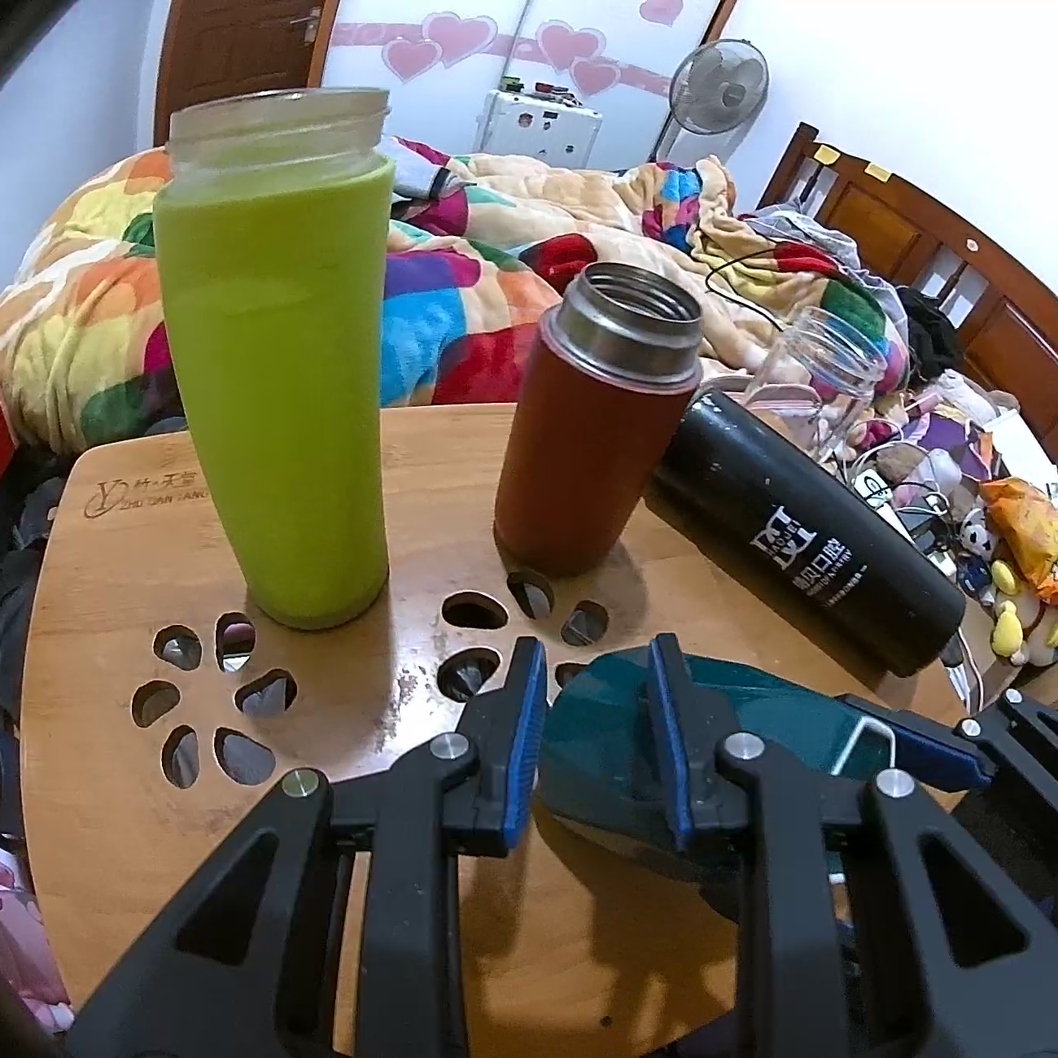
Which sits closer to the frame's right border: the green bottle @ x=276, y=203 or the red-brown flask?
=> the red-brown flask
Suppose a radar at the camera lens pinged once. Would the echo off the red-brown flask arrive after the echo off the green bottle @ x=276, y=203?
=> yes
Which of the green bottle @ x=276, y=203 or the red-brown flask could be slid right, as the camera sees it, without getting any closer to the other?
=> the red-brown flask
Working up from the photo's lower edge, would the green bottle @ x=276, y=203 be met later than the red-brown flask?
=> yes
